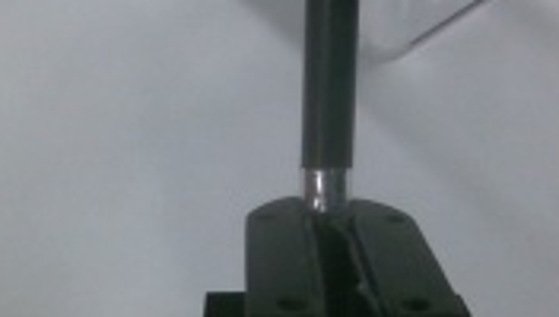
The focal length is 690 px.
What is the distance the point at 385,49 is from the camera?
21.1 cm

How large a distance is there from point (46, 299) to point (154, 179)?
0.045 metres

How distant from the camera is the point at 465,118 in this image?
0.201m

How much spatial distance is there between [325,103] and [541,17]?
15.7 cm

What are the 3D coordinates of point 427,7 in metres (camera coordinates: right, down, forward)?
(0.043, -0.043, 0.204)

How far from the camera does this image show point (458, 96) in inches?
8.07

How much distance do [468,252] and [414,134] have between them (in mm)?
38

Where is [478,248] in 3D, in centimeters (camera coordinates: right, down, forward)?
(5.2, 2.4, 18.1)

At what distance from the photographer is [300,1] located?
0.228 metres

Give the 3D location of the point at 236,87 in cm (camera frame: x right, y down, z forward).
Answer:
(-1.3, -2.1, 21.3)

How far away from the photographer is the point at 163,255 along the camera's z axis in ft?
0.611

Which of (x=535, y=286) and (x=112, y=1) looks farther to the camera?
(x=112, y=1)

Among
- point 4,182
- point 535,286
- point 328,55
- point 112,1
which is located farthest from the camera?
point 112,1

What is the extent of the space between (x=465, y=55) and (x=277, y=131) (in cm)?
6.2

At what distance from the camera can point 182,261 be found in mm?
185

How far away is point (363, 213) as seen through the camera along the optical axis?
8.7 centimetres

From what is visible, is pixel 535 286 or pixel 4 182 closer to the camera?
pixel 535 286

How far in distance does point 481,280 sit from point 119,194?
4.01 inches

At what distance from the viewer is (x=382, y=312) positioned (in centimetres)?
7.3

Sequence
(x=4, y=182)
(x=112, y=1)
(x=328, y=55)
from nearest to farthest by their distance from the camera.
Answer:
1. (x=328, y=55)
2. (x=4, y=182)
3. (x=112, y=1)

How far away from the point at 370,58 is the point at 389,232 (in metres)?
0.137

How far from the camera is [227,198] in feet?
0.635
